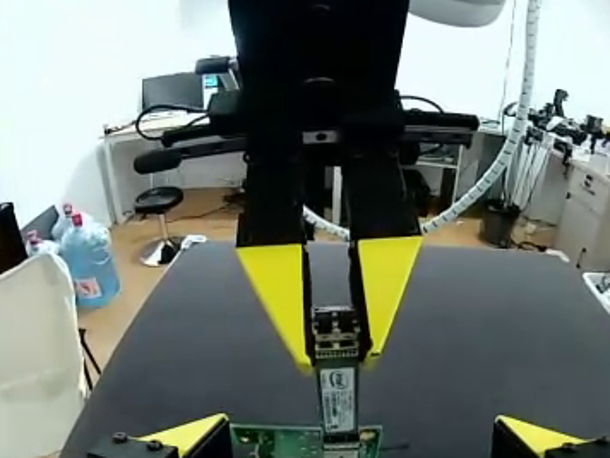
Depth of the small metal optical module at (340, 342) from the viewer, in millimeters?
104mm
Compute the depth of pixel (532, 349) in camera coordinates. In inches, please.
13.8in
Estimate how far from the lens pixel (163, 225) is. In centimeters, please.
216.2cm
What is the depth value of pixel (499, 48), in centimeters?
233.4cm
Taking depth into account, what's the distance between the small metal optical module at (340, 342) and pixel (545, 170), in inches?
94.6in
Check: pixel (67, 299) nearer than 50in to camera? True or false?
true
